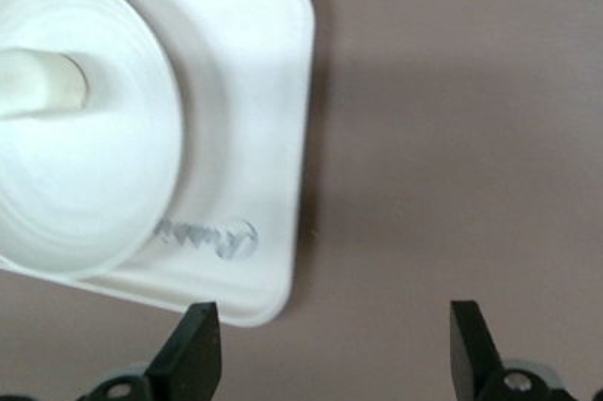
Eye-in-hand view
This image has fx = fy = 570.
From the camera's view, relative to the bun near (x=27, y=81), the tray near (x=259, y=147) is on the right.
Compared with the plate near (x=46, y=203), the jaws are further to the right in the image.
